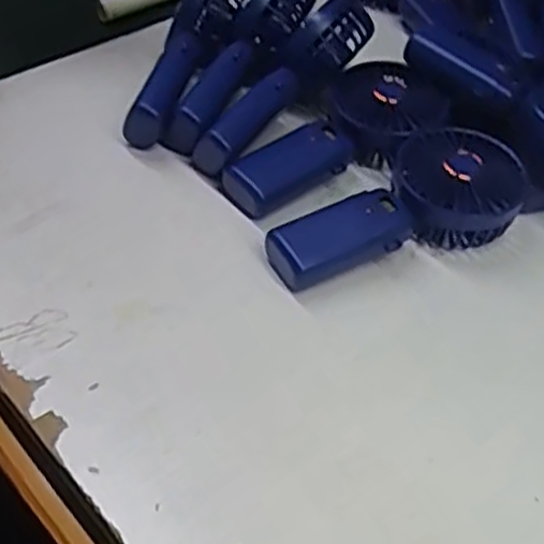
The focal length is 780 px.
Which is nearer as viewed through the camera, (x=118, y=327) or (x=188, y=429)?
(x=188, y=429)

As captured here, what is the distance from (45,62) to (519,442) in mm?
477

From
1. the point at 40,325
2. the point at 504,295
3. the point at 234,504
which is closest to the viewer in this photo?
the point at 234,504

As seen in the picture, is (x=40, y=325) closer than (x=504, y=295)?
Yes

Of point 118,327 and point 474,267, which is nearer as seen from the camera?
point 118,327

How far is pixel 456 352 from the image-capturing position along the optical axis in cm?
47.3

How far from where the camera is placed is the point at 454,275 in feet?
1.712

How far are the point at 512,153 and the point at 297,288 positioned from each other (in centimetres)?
18.4

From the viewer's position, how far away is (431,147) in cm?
55.3

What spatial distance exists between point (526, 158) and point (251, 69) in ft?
0.675

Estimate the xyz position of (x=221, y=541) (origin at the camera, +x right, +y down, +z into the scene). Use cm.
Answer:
(-2.4, 12.9, 37.2)

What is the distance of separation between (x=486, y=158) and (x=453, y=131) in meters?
0.033

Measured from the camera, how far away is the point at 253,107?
0.541 meters

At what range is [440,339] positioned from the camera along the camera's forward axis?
18.81 inches

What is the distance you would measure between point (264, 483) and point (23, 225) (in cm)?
24.4

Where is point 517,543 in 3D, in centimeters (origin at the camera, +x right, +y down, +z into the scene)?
(12.2, 13.5, 39.0)

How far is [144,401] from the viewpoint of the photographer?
424 millimetres

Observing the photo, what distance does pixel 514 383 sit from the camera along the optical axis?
1.523ft

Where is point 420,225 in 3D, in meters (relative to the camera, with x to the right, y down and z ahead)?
(0.097, -0.030, 0.514)

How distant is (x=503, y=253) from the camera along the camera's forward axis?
0.545 meters

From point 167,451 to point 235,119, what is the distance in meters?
0.236

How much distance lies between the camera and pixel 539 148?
0.538 metres

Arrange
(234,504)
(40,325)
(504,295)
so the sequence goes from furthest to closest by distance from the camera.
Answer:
1. (504,295)
2. (40,325)
3. (234,504)
